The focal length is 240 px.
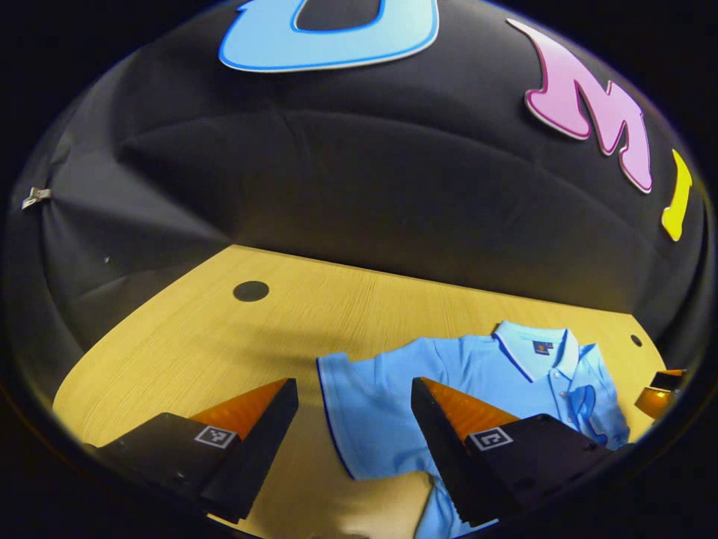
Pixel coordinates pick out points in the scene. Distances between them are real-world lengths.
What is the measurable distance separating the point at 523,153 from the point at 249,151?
34.5 cm

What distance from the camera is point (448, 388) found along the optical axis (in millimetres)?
124

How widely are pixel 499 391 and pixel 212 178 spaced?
1.621 ft

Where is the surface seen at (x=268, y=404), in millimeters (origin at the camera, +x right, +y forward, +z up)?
(-49, 106, -83)

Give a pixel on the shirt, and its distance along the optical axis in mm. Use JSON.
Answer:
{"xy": [384, 407], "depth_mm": 180}

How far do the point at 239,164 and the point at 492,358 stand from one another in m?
0.443

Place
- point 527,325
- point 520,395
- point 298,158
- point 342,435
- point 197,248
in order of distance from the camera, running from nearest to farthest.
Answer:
1. point 342,435
2. point 520,395
3. point 298,158
4. point 527,325
5. point 197,248

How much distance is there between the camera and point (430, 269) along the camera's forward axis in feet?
1.214

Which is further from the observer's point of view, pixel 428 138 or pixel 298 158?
pixel 298 158

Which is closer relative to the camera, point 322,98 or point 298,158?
point 322,98

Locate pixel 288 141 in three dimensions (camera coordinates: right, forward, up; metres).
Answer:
(-0.088, 0.251, 0.179)

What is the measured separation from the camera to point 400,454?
0.441 ft

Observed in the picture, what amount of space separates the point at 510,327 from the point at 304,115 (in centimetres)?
42.4

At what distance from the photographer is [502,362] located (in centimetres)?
24.2

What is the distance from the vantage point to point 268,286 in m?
0.316

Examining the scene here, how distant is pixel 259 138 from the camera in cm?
24.8

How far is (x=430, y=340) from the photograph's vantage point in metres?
0.272

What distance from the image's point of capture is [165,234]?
0.338 m
